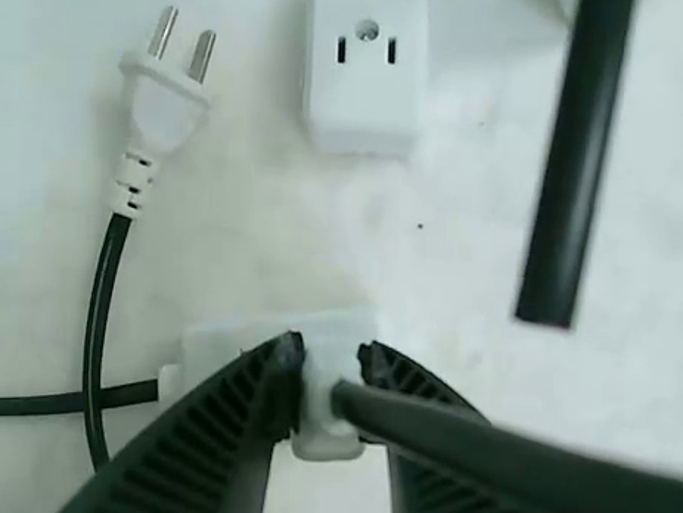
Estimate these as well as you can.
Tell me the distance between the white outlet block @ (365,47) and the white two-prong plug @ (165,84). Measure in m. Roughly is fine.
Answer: 0.05 meters
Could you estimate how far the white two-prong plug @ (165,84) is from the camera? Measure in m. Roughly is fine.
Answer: 0.17 meters
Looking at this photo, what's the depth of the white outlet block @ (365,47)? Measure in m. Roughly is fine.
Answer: 0.16 meters
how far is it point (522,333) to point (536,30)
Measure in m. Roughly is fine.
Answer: 0.08 meters
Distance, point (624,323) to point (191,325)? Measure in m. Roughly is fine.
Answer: 0.11 meters
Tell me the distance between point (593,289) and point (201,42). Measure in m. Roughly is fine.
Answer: 0.12 meters
